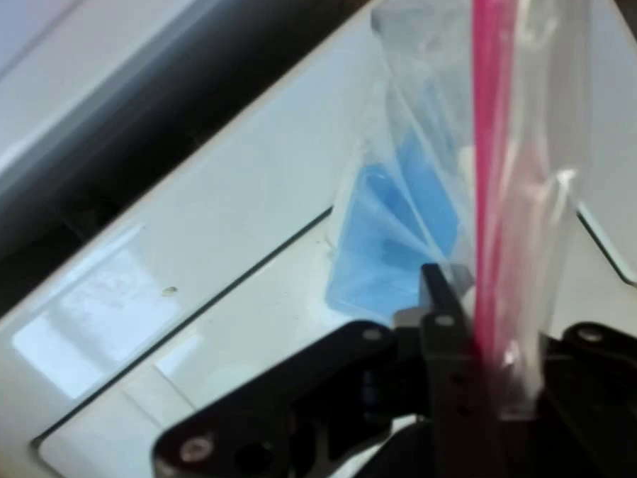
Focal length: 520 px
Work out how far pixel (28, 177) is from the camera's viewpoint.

Maybe 39 cm.

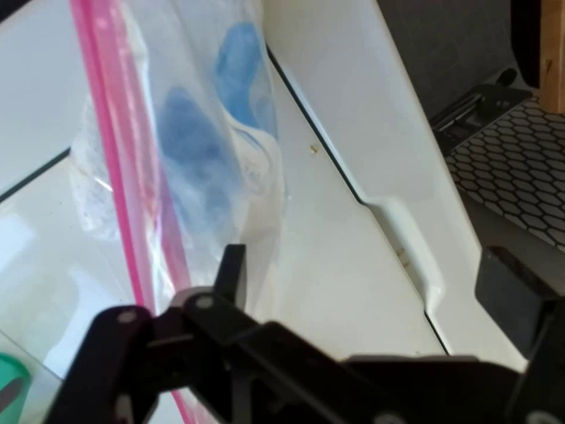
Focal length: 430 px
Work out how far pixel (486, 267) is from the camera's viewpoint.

Maybe 15 cm.

